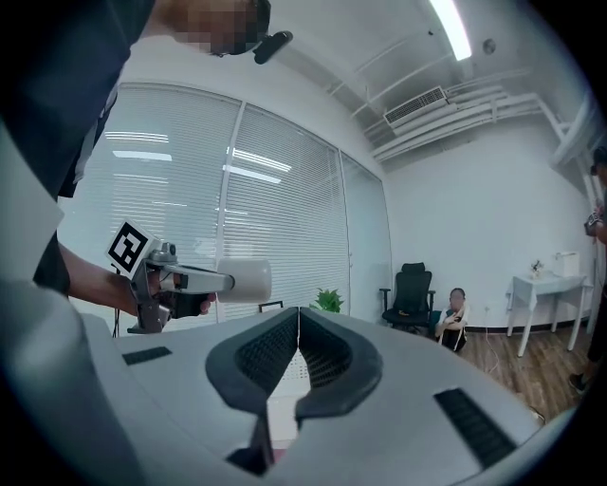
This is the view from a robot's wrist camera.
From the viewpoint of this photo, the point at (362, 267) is 1441 mm away.
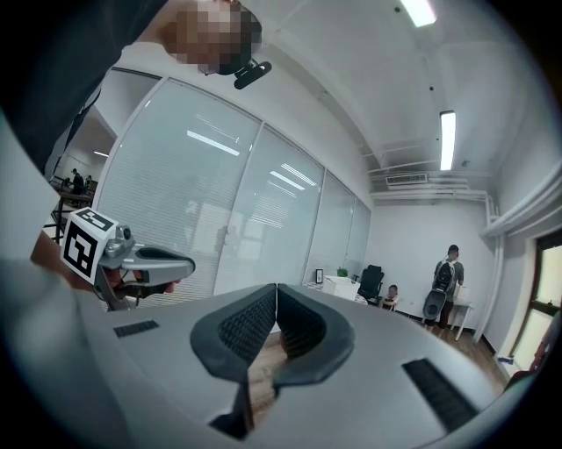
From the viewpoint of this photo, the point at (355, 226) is 2510 mm away.
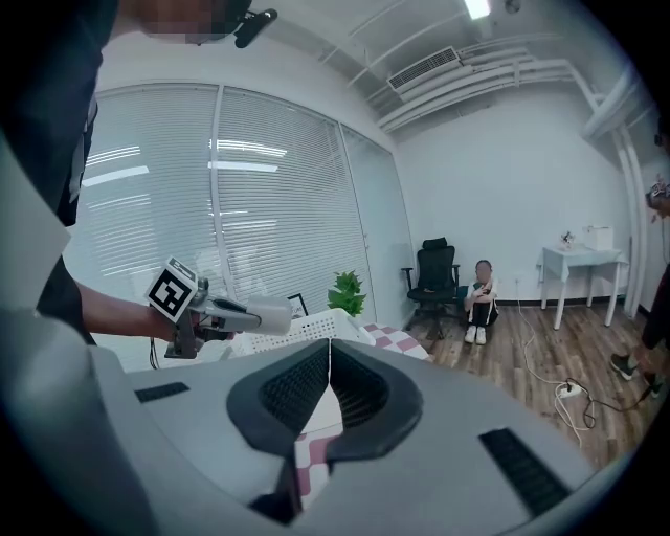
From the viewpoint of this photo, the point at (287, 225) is 920 mm away.
